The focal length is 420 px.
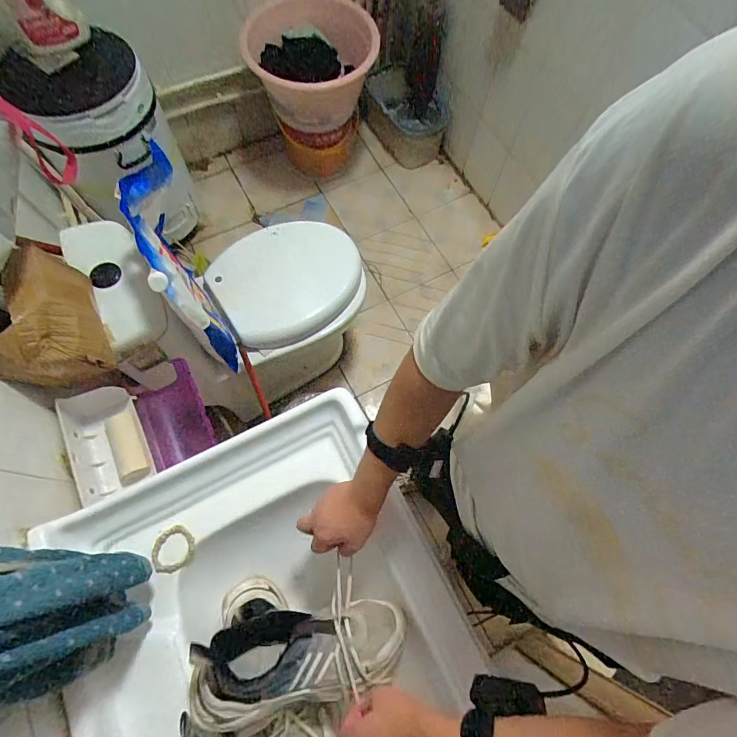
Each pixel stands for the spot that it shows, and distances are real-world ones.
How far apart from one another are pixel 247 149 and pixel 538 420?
1480 millimetres

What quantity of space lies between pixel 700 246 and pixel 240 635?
1.918 feet

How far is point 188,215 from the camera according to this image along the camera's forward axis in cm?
141.3

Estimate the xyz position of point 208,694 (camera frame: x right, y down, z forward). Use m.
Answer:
(-0.190, 0.387, 0.499)

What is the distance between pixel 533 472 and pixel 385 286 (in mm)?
1266

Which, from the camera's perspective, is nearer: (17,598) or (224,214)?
(17,598)

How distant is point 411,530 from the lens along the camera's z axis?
0.606 m

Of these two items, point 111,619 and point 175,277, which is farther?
point 175,277

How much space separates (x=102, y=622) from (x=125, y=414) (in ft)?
1.500

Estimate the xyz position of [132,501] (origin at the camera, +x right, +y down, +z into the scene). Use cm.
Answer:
(-33.6, 19.0, 59.9)

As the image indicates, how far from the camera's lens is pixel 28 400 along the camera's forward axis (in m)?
0.684

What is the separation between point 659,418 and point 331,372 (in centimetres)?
133.3

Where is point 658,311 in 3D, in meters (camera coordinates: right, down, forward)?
(0.147, -0.029, 0.214)

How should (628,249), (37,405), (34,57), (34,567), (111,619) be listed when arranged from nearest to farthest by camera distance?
(628,249) < (34,567) < (111,619) < (37,405) < (34,57)

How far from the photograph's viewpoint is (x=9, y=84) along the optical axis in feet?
3.397

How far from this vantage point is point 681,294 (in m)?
0.203

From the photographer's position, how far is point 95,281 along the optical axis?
0.818 metres

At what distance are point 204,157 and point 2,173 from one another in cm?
107.7

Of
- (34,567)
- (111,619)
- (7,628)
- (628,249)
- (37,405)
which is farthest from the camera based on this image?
(37,405)

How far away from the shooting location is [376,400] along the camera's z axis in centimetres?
142.5

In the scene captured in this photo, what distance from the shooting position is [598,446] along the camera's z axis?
28.7 cm

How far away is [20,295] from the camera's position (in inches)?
24.99

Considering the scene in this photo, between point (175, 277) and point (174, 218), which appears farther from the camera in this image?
point (174, 218)
